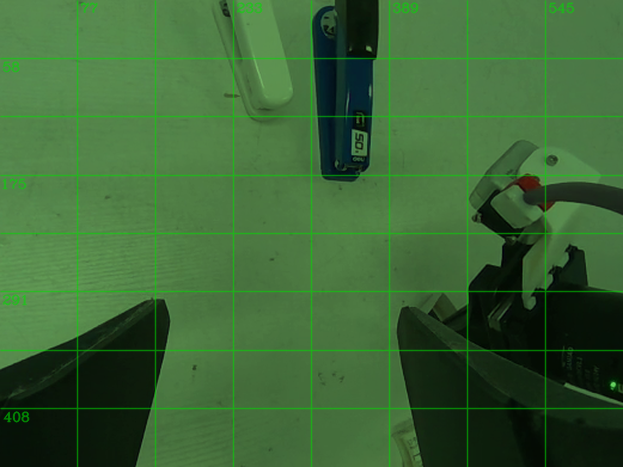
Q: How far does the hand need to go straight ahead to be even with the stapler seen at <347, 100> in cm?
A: 23.4 cm.
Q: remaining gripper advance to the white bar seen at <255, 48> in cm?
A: 24.4 cm.
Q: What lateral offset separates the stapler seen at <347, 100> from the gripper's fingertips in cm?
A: Right: 3.9 cm.
